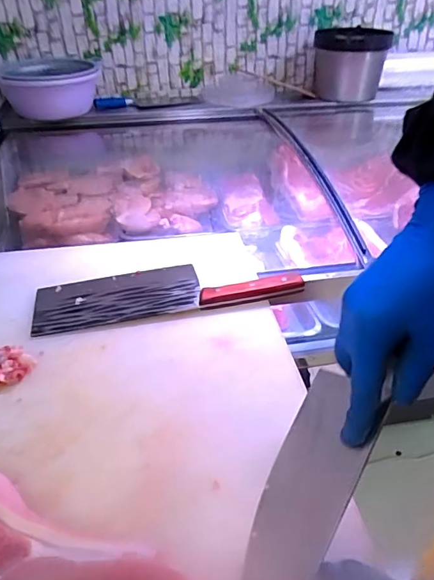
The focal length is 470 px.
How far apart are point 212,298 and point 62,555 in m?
0.335

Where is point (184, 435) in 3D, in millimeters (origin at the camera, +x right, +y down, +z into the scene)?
(-30, 133, 428)

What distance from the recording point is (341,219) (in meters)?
0.887

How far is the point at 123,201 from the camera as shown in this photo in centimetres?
130.0

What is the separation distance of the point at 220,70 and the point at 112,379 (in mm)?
1337

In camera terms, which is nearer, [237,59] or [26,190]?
[26,190]

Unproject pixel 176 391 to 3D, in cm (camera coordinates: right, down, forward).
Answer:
(-4.1, 10.2, 47.0)

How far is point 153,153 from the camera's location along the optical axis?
1380 millimetres

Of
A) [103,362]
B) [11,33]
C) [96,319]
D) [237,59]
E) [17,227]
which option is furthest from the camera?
[237,59]

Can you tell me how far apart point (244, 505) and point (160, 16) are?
144.8 centimetres

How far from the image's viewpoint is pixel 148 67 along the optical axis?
1496 mm

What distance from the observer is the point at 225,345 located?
52.5cm

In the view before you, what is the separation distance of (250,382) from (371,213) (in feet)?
3.341

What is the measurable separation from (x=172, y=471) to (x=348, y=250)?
2.847 feet

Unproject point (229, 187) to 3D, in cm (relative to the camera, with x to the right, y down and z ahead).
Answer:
(3.6, -30.4, 141.1)

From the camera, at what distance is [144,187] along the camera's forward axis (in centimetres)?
138.9

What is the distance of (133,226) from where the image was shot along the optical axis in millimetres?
1233

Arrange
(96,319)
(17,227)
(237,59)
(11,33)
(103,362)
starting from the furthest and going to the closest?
(237,59) > (11,33) > (17,227) > (96,319) > (103,362)

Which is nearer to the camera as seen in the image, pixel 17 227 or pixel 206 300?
pixel 206 300

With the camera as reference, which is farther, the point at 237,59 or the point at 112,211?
the point at 237,59

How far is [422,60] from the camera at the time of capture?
157.0 cm

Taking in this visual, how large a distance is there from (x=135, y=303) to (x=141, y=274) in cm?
6.8

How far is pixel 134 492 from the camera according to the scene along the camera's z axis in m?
0.384
